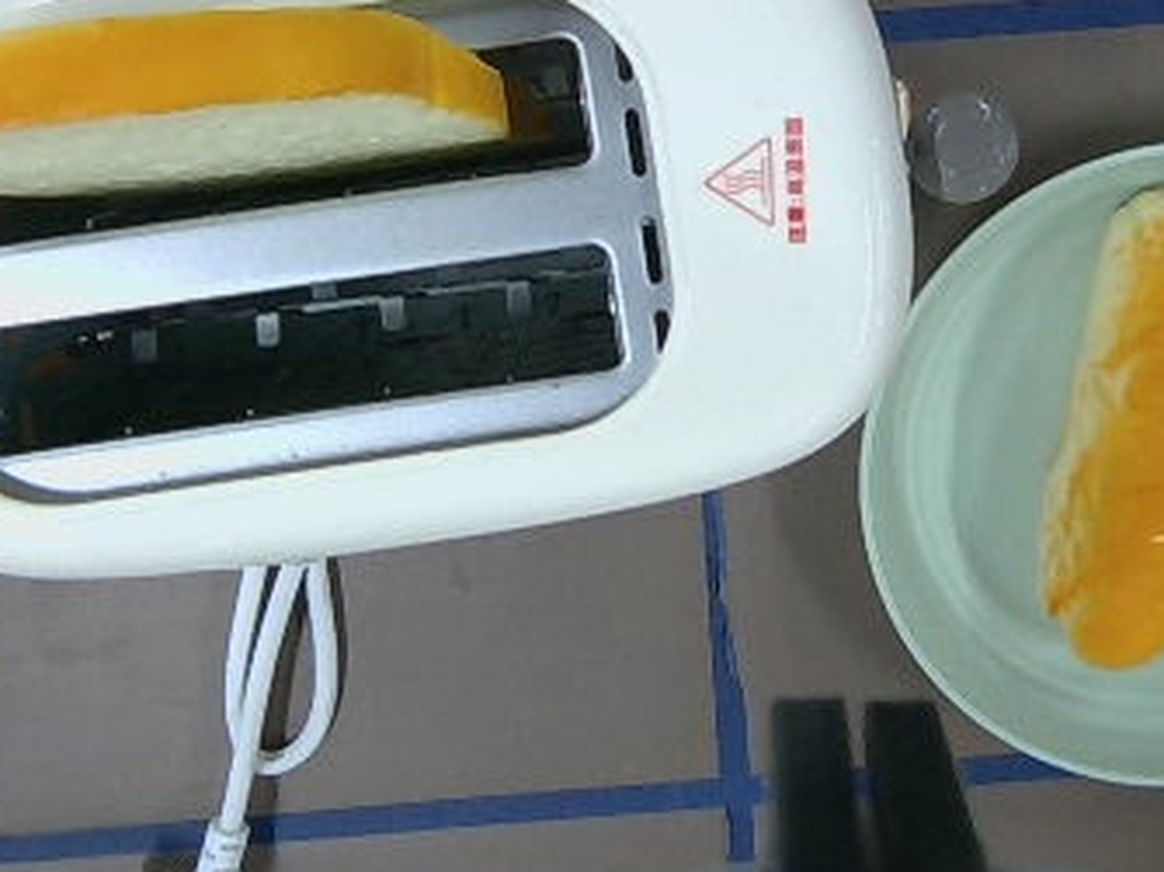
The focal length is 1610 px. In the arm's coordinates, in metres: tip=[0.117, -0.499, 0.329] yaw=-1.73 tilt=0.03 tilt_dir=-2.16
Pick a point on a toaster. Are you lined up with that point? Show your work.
Toaster: at (630, 303)
Going straight down, the gripper lands at: (771, 415)
Offset right in the picture ≈ -0.028 m
Offset up in the picture ≈ 0.023 m
Picture right, in the arm's axes = (cos(yaw), sin(yaw)) = (cos(-1.73), sin(-1.73)) = (-0.159, -0.987)
Picture up, in the arm's axes = (-sin(yaw), cos(yaw)) = (0.987, -0.159)
Move = offset right · picture right + offset up · picture up = -0.028 · (-0.159, -0.987) + 0.023 · (0.987, -0.159) = (0.027, 0.024) m
Target = tip + move = (0.117, -0.499) + (0.027, 0.024) = (0.144, -0.475) m
Length of the move = √(0.027² + 0.024²) = 0.036 m
Lined up (within 0.02 m)? 0.036 ≥ 0.02, so no
